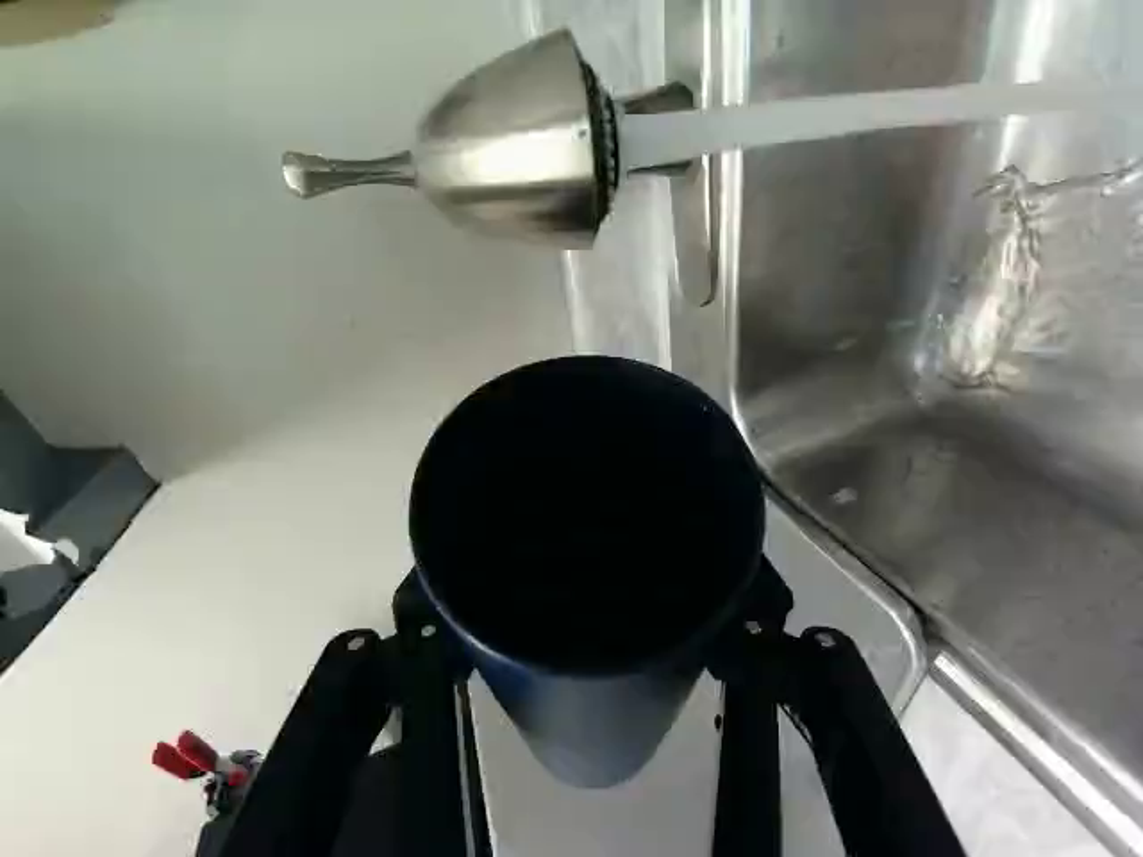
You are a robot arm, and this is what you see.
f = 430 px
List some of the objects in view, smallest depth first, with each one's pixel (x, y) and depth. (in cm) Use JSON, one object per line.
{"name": "metal faucet", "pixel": [524, 145], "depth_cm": 10.9}
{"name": "stainless steel sink", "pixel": [927, 343], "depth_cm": 38.3}

